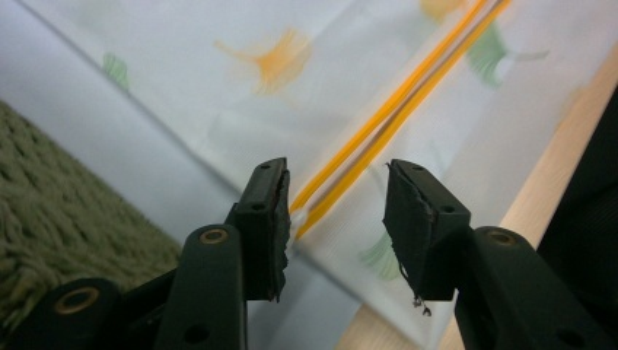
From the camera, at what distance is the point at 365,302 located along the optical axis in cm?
15.1

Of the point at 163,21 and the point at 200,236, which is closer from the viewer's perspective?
the point at 200,236

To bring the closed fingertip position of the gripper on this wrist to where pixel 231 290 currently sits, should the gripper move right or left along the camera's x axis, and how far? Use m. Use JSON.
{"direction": "left", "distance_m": 0.024}

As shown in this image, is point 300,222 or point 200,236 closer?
point 200,236

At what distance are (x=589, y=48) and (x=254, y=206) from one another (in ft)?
0.876

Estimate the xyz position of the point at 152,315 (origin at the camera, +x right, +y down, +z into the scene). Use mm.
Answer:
(-32, 29, 64)

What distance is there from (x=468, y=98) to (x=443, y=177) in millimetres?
57

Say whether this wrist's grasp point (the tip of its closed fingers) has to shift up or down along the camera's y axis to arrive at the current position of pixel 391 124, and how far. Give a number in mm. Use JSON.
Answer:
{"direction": "up", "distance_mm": 36}

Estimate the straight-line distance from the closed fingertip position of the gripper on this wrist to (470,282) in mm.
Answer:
52

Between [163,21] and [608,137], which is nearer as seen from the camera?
[163,21]

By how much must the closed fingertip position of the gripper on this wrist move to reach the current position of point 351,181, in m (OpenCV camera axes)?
(0.013, -0.003, 0.059)

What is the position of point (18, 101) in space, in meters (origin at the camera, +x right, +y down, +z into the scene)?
(-0.168, -0.042, 0.182)

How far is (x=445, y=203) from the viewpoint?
0.256 feet

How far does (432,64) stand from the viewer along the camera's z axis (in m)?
0.202

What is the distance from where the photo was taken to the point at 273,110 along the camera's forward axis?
0.186 metres

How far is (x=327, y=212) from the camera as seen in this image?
16.5cm

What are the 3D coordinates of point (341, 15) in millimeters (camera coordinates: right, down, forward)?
(23, -108, 214)

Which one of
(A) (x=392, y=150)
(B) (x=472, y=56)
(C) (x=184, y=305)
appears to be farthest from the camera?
(B) (x=472, y=56)

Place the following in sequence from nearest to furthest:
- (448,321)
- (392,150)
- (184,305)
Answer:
1. (184,305)
2. (448,321)
3. (392,150)

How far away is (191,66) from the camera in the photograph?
0.638 feet

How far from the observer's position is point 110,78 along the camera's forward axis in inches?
7.47

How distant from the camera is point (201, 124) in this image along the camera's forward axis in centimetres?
18.1

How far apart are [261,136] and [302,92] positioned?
0.124 ft

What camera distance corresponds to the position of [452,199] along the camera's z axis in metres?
0.080

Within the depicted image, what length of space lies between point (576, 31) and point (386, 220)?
0.743ft

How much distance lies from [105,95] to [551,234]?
31.4cm

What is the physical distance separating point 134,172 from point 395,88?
158 mm
